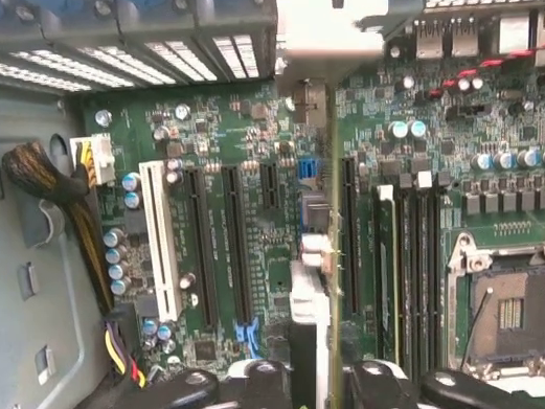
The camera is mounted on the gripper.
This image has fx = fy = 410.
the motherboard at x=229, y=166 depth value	0.22 metres
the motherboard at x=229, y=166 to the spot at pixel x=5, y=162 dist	0.10 metres
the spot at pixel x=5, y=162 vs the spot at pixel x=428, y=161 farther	the spot at pixel x=428, y=161
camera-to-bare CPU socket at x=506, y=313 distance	0.24 metres
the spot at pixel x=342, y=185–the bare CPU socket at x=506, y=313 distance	0.13 metres
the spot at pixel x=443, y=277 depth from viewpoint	0.23 metres
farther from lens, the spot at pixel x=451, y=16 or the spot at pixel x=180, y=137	the spot at pixel x=180, y=137
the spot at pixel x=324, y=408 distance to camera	0.12 metres
